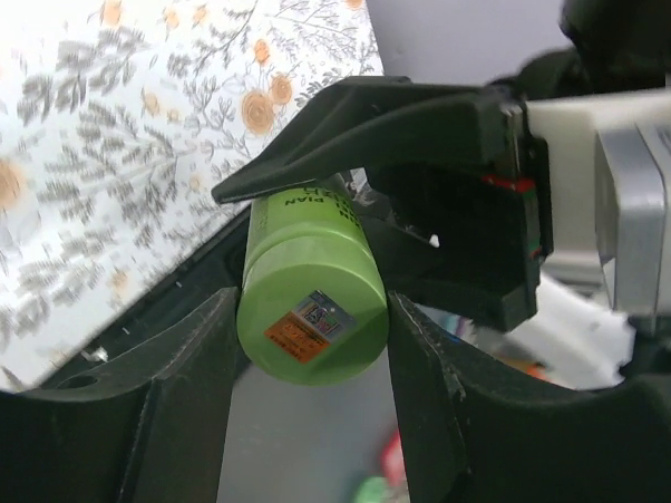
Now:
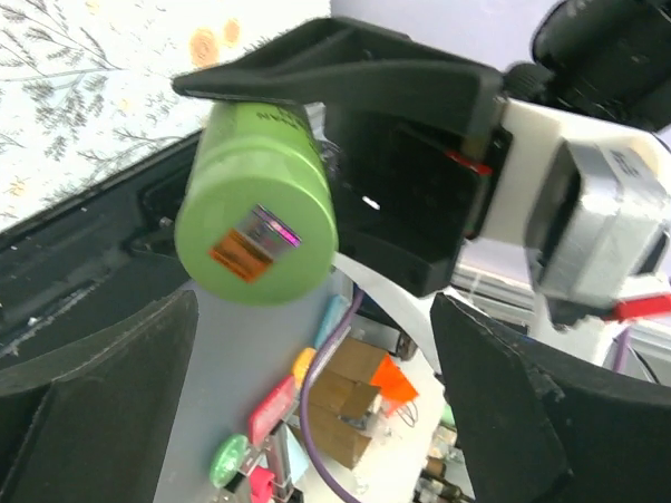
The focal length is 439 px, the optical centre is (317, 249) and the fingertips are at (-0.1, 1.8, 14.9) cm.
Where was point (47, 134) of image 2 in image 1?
[135, 227]
